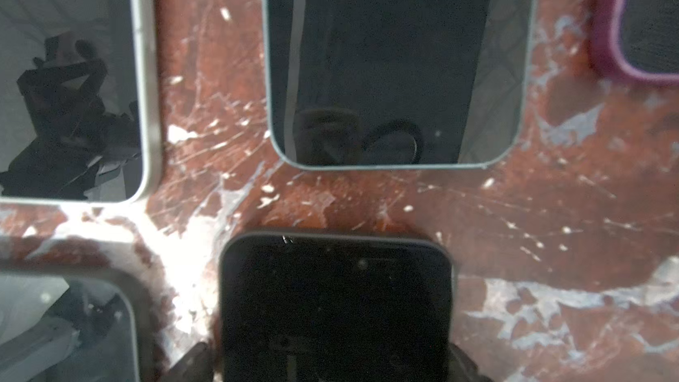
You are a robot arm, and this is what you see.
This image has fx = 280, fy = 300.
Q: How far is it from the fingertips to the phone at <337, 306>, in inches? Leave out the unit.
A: 0.9
